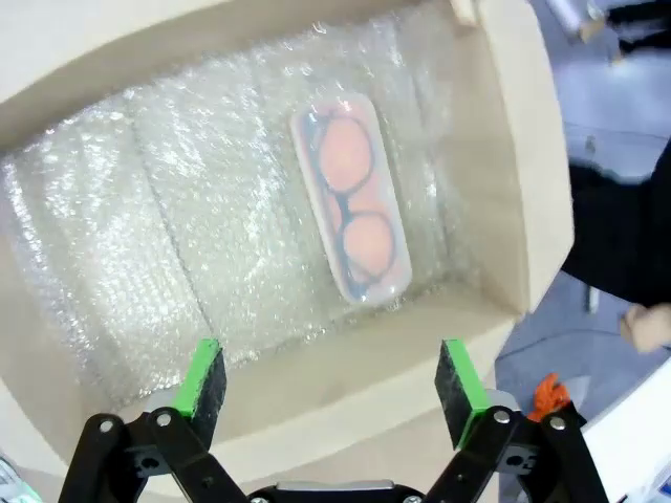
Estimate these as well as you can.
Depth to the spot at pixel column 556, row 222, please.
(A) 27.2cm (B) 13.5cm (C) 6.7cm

A

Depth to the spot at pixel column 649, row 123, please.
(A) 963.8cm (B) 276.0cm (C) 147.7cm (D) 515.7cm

C

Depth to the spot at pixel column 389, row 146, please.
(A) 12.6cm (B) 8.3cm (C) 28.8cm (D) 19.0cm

C

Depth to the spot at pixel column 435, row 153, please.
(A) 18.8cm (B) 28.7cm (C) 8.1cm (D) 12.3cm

B

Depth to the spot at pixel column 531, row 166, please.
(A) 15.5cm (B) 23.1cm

B

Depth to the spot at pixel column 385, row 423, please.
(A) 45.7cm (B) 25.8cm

B

